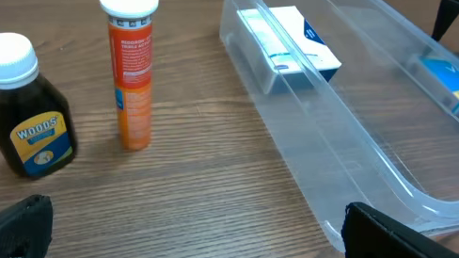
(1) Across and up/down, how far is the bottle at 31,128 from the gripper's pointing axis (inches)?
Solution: Shift 4.2 in to the left and 1.1 in down.
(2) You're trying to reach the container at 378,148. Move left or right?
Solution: Right, as far as I can tell.
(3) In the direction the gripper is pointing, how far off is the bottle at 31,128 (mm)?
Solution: That'd be 101 mm.
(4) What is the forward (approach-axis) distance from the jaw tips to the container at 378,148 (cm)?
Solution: Still 7.3 cm.
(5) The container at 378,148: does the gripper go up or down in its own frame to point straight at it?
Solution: Move down.
